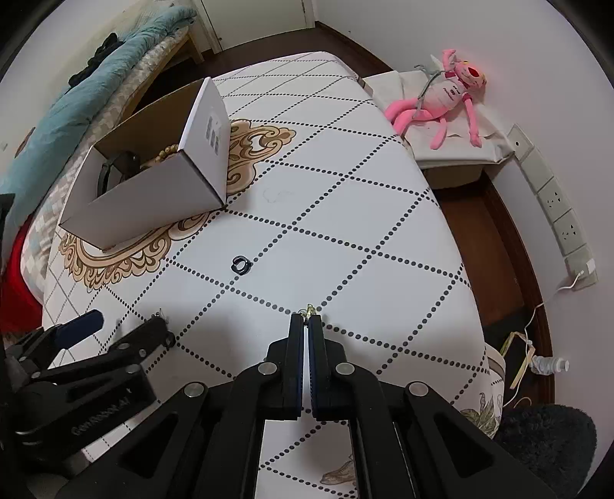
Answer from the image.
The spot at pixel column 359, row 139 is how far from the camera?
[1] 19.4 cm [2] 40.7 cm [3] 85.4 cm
1
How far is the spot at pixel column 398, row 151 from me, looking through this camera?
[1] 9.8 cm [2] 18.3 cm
2
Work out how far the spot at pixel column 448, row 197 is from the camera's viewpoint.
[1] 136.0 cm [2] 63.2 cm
2
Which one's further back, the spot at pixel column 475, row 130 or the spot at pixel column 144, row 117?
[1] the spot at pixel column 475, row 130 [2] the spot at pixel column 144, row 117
1
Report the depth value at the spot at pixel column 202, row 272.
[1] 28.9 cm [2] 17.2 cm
2
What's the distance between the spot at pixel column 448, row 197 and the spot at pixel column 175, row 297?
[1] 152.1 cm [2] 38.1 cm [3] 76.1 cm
3
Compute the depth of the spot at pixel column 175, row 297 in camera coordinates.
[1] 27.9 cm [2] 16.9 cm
2
